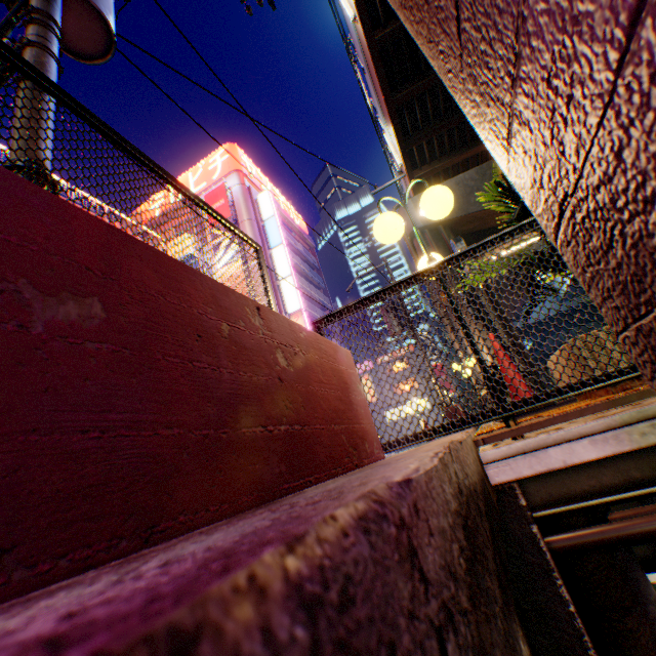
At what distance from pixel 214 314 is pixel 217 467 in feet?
1.61

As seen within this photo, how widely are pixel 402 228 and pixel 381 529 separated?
9.55 feet

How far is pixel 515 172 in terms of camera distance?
1353 mm

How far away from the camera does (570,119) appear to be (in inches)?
34.1

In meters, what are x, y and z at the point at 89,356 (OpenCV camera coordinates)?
(-0.48, 0.06, 0.66)

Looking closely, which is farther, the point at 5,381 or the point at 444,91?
the point at 444,91

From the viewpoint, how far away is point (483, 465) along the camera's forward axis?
6.82ft

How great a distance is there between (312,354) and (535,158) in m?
1.23

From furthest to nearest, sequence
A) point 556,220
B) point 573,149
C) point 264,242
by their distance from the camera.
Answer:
point 264,242 > point 556,220 > point 573,149

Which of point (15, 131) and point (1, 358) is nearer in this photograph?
point (1, 358)

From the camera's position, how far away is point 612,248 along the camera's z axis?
0.94 m

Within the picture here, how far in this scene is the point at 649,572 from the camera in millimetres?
3014

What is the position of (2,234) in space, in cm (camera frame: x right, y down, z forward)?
(-60, -17, 61)

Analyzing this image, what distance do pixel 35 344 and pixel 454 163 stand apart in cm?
1445

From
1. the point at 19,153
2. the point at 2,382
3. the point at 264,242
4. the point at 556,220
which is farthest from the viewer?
the point at 264,242

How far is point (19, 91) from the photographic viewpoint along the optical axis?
2281 mm

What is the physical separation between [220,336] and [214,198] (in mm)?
34245

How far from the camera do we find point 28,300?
602 mm

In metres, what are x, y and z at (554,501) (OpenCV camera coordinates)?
(1.45, 1.11, 2.10)

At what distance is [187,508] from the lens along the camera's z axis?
72cm

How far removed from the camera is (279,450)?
1109 millimetres

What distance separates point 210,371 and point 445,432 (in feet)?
5.80

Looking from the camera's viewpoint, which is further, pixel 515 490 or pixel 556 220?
pixel 515 490
